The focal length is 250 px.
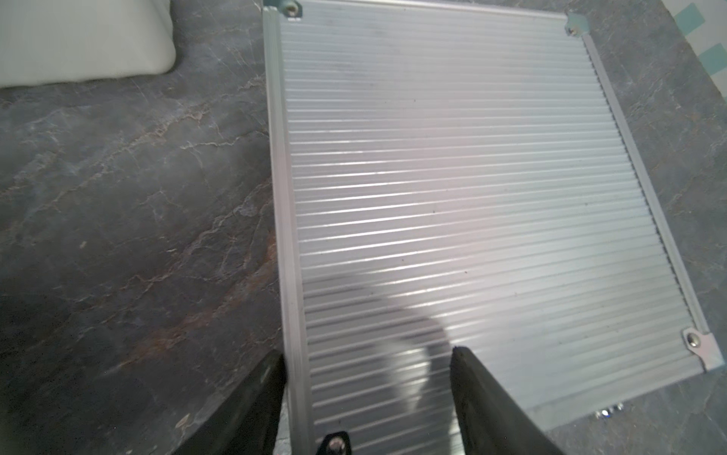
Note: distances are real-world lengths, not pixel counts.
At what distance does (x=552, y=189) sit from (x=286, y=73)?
141mm

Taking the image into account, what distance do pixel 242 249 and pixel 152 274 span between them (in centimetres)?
4.7

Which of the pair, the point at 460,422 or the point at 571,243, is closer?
the point at 460,422

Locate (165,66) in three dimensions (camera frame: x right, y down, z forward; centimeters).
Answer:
(-12.6, -9.0, 15.8)

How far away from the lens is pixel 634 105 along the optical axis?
261mm

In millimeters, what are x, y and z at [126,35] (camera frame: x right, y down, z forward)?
(-127, -92, 134)

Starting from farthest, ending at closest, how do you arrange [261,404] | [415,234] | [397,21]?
[397,21] > [415,234] > [261,404]

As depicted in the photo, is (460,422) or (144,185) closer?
(460,422)

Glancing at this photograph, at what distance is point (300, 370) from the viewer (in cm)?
9.1

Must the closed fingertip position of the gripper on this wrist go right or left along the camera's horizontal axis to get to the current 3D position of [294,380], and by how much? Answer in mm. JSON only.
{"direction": "left", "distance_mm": 26}

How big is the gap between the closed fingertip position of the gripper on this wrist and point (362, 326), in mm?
13

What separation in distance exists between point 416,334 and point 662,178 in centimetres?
31.0

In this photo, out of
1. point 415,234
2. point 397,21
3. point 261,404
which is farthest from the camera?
point 397,21

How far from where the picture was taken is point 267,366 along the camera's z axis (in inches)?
3.27

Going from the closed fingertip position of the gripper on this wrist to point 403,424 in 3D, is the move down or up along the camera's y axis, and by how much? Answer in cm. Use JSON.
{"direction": "down", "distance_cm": 1.8}

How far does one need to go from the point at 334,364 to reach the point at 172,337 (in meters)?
0.10

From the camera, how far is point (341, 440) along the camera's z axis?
0.09 meters

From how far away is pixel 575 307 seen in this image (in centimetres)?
11.6

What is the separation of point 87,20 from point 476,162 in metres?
0.20

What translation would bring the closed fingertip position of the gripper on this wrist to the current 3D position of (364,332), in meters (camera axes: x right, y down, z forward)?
(-0.001, -0.011, 0.002)

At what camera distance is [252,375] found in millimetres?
79

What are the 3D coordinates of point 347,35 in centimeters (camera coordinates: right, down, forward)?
(-1.0, -8.7, 12.7)

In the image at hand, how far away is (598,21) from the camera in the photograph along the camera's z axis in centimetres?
28.5

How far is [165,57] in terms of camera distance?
6.09 inches

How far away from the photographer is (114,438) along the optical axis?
122mm

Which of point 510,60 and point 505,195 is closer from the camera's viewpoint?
point 505,195
